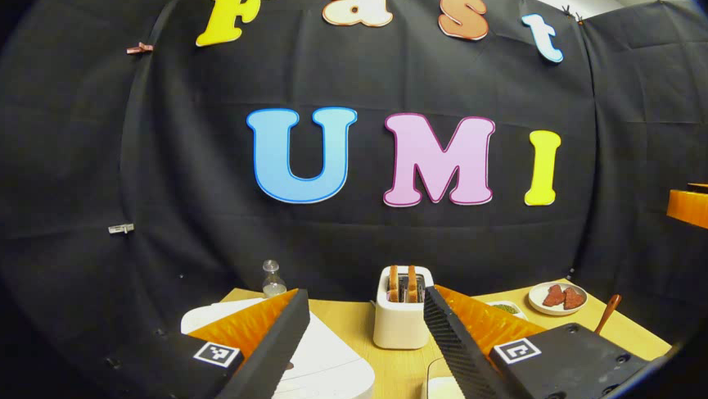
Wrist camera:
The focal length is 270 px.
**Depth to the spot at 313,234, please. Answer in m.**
0.793 m

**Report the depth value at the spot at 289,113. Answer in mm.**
727 mm

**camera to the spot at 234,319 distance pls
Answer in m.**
0.105 m

